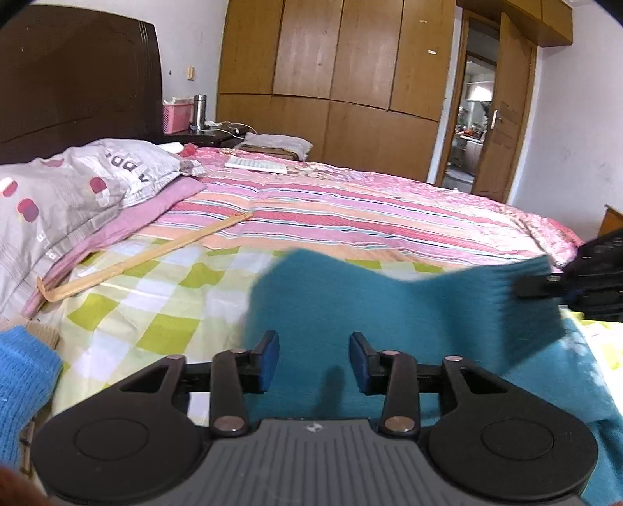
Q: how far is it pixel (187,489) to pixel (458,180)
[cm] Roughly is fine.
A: 419 cm
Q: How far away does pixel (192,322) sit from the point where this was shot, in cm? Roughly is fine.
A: 28 cm
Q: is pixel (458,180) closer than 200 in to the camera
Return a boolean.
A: true
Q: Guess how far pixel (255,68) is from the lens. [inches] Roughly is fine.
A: 65 in
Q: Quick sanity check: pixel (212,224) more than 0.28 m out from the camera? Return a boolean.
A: true
